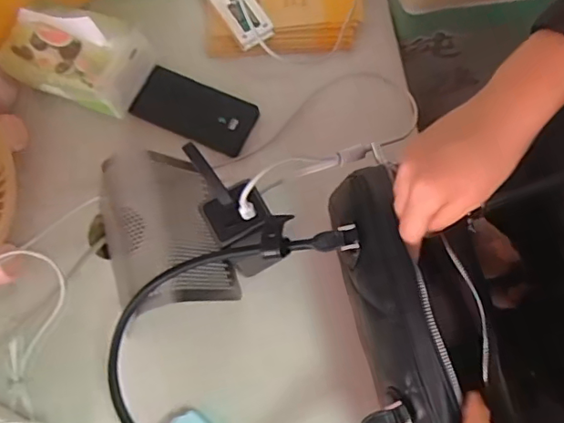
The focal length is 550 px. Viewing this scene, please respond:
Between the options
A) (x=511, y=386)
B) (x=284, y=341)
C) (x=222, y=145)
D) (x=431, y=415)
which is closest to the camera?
(x=431, y=415)

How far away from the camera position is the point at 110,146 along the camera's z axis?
0.656 metres

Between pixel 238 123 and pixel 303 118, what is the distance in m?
0.076

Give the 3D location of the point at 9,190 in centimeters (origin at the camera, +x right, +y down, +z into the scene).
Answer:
(-28.7, -2.1, 62.2)

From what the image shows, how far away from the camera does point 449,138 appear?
37.8 centimetres

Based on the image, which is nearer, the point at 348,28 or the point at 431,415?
the point at 431,415

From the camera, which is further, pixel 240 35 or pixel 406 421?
pixel 240 35

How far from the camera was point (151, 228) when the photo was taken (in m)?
0.640

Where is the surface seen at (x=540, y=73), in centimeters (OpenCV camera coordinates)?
(17.6, -9.4, 35.9)

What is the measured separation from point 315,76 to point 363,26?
0.086 meters

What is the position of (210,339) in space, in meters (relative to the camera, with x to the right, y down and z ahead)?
(-0.074, 0.135, 0.586)

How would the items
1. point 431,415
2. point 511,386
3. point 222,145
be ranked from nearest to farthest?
point 431,415 < point 511,386 < point 222,145

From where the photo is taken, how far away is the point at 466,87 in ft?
2.518

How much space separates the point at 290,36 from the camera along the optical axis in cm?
66.3

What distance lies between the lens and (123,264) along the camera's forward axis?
62.2cm

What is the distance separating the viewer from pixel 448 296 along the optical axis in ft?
1.626

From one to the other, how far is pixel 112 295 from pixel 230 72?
0.292m

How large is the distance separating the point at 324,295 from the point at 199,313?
0.134 meters

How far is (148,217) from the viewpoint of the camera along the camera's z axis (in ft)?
2.110

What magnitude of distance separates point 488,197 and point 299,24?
14.73 inches

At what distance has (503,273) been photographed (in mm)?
497

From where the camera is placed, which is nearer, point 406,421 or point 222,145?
point 406,421

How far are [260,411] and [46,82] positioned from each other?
0.423 m
